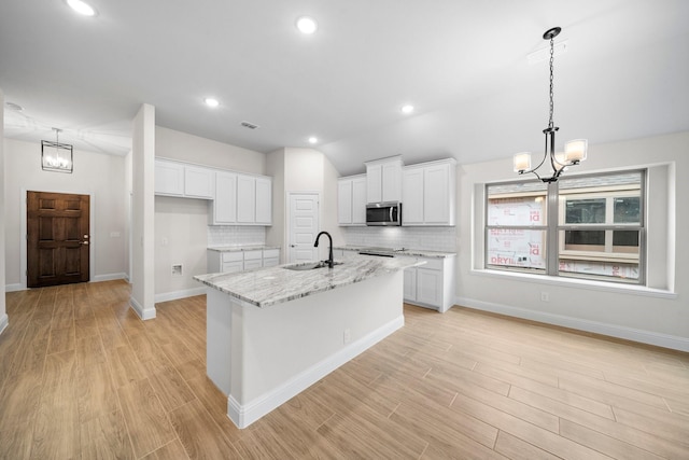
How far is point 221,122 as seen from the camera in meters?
4.15

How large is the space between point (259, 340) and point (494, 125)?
157 inches

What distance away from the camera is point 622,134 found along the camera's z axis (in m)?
3.15

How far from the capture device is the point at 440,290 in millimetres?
4074

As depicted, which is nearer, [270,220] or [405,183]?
[405,183]

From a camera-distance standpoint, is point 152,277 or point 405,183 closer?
point 152,277

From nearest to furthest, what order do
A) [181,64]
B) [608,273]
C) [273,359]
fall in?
[273,359]
[181,64]
[608,273]

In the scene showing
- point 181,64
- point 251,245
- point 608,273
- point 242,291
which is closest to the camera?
point 242,291

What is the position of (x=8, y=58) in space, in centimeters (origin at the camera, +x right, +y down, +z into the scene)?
(-338, -172, 257)

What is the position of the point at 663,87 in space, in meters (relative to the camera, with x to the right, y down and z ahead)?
(3.26, -1.45, 2.62)

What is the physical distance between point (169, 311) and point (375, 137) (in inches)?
175

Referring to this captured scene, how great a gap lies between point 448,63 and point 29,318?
6244 mm

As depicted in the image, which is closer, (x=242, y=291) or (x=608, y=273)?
(x=242, y=291)

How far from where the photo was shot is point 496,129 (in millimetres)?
3691

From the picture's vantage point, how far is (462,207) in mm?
4430

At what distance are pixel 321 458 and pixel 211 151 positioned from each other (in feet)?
17.0

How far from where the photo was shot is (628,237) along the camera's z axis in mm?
3473

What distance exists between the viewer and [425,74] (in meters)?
2.79

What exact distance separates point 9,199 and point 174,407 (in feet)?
20.9

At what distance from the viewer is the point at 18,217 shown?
5.07m

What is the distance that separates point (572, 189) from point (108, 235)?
369 inches

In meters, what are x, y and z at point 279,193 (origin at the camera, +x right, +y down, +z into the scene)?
(-1.40, -0.78, 5.50)

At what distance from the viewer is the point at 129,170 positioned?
19.7ft
